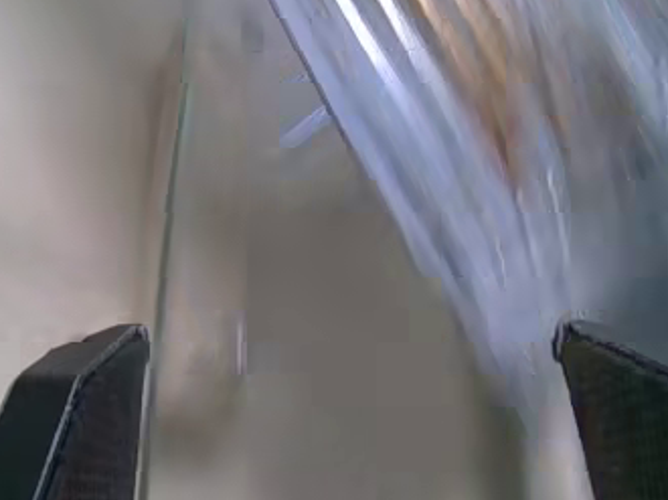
Please compute the straight-line distance between the surface at (577, 399) and the surface at (138, 383). Tell me briefly.
=> The distance of the surface at (577, 399) from the surface at (138, 383) is about 53 millimetres.
Give me the depth of the surface at (626, 383). Tell me briefly.
=> Along the camera's viewing axis, the surface at (626, 383) is 87 millimetres out.
depth of the surface at (138, 383)
Tell me briefly.
=> Relative to the camera, the surface at (138, 383) sits at a depth of 94 millimetres.
